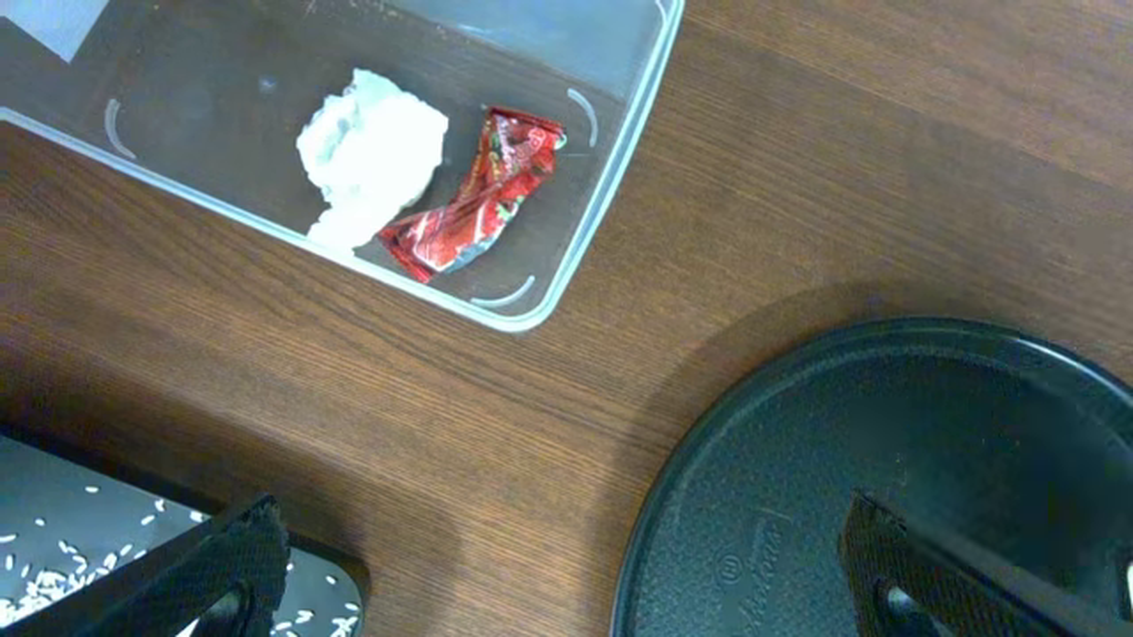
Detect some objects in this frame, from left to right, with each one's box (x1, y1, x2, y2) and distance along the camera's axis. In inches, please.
- clear plastic bin: [0, 0, 683, 331], 13.3 in
- black speckled tray: [0, 435, 365, 637], 11.3 in
- red candy wrapper: [379, 108, 566, 283], 12.1 in
- dark green round tray: [611, 318, 1133, 637], 12.8 in

